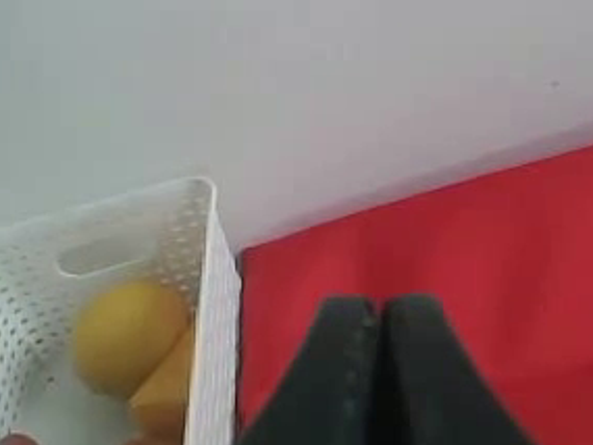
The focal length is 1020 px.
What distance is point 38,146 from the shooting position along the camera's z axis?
537 mm

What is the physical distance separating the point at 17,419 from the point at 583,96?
34.2 cm

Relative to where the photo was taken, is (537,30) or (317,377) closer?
(317,377)

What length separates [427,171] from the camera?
21.58 inches

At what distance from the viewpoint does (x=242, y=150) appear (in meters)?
0.54

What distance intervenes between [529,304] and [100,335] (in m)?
0.21

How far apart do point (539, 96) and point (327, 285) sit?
0.15 metres

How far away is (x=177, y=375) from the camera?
20.26 inches

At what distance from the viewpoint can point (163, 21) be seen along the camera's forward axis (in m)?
0.49

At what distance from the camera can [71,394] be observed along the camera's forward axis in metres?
0.58

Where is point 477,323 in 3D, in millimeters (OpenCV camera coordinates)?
(87, 48, 496)

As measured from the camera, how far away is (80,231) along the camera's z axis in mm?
559

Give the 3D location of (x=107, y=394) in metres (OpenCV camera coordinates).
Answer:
(-0.094, 0.085, 0.543)

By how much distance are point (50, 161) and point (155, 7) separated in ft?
0.36

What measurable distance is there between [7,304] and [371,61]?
241mm

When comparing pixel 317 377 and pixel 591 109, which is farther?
pixel 591 109

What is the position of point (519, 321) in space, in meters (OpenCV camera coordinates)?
(0.105, 0.047, 0.489)

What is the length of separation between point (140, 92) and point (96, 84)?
0.02 m

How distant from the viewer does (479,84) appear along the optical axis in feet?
1.68

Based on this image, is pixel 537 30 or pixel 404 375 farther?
pixel 537 30

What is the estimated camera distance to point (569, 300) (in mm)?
485
